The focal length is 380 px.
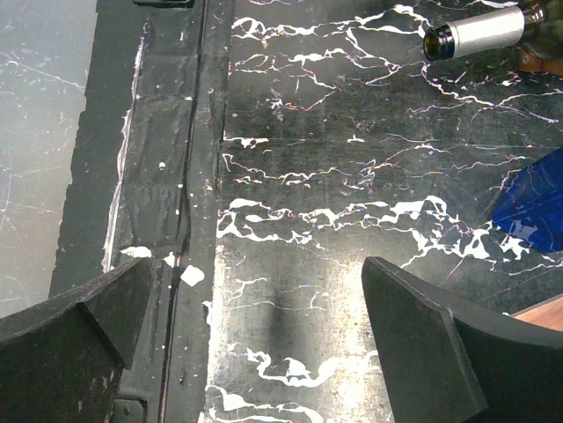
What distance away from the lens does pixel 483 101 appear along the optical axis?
0.390 m

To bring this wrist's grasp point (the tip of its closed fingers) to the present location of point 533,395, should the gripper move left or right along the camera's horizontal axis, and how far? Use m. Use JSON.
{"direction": "right", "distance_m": 0.048}

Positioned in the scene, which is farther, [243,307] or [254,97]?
[254,97]

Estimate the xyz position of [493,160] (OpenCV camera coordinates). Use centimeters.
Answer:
(20.3, -4.8, 37.6)

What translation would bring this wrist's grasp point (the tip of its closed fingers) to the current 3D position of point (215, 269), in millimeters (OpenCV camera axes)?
(-53, 34, 209)

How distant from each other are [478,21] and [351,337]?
0.278m

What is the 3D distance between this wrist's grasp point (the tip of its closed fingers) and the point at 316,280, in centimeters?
21.1

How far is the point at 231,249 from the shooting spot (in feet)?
1.177

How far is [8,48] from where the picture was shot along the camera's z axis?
16.33 inches

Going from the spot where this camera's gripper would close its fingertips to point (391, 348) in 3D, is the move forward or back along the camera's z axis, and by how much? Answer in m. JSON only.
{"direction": "back", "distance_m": 0.031}

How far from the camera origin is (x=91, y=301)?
0.312 ft

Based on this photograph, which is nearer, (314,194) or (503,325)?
(503,325)

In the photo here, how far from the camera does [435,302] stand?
96 millimetres

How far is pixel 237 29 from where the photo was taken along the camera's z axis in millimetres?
416

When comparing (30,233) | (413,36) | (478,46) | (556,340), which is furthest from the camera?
(413,36)

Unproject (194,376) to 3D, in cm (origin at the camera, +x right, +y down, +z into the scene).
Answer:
(-7.8, 14.8, 33.5)

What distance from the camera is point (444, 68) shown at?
0.400 m

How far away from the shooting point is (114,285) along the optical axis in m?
0.111

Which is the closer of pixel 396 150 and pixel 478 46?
pixel 478 46

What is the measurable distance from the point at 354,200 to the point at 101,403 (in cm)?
30.0

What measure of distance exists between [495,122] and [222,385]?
1.180 ft

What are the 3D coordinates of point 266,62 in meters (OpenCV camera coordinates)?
(-0.016, -0.158, 0.405)

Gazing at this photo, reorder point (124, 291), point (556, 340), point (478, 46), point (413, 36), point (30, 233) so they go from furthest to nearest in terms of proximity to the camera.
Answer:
point (413, 36)
point (30, 233)
point (478, 46)
point (124, 291)
point (556, 340)

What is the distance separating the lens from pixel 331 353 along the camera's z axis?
0.336m

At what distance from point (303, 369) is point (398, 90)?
0.287m

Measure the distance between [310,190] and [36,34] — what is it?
35.9 cm

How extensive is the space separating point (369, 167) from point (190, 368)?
0.825 feet
